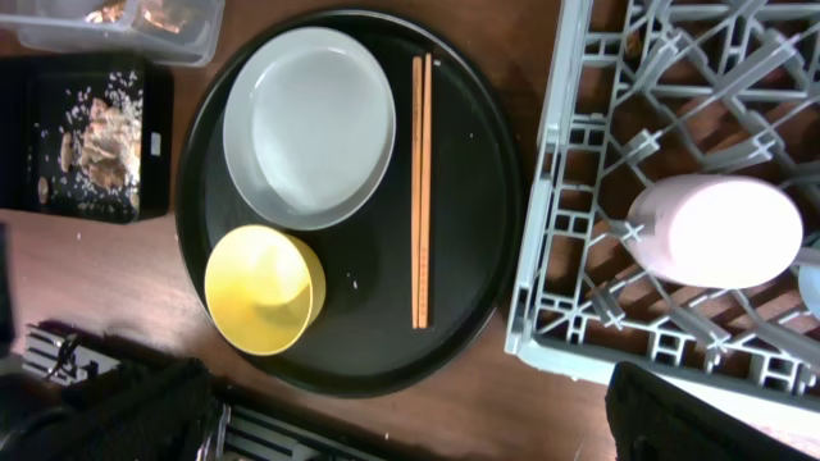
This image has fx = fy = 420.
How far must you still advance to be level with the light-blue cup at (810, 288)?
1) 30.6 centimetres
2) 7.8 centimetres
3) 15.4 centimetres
3)
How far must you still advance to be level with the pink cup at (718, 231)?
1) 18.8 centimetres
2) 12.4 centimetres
2)
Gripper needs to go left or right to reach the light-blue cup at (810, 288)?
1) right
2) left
1)
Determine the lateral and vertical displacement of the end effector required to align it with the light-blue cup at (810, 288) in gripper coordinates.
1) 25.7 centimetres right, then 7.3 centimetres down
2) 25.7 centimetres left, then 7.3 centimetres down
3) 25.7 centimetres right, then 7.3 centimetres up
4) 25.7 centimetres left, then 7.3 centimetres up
1)
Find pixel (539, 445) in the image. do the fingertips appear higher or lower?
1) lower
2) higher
2)
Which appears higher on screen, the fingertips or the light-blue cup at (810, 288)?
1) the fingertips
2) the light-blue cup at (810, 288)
2)
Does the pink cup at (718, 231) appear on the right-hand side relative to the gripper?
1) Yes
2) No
1)
